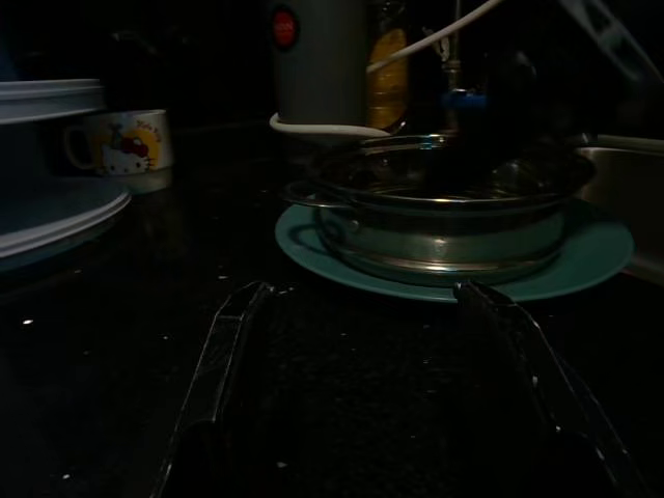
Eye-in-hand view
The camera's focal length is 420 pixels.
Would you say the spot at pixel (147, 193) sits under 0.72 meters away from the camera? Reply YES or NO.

YES

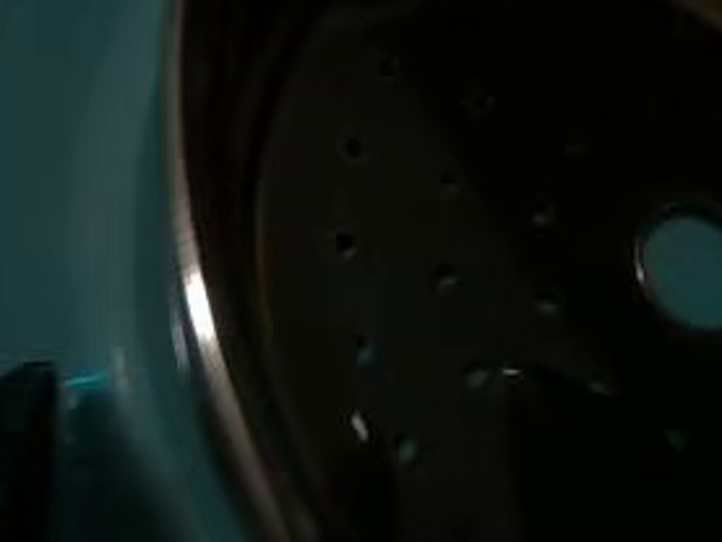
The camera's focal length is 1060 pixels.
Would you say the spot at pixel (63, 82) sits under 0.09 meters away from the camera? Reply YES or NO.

NO

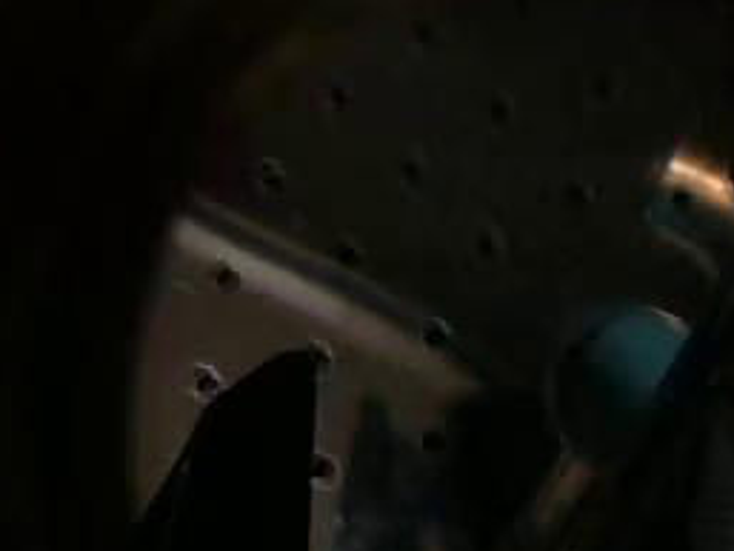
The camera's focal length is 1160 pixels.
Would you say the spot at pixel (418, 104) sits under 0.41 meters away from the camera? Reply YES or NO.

YES

